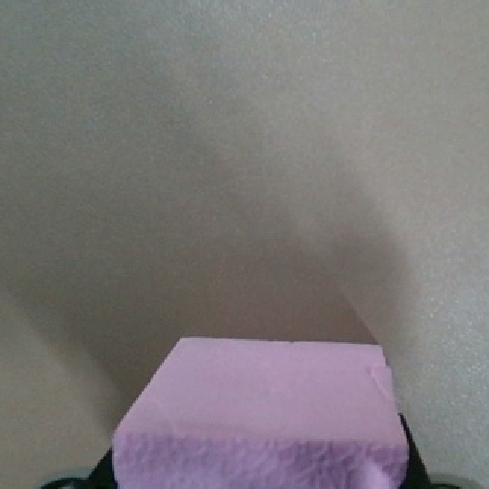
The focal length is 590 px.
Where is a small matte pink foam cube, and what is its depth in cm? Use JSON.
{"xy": [261, 450], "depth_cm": 11.4}
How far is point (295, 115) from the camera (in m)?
0.17
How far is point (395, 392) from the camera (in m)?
0.18
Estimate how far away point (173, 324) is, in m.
0.18
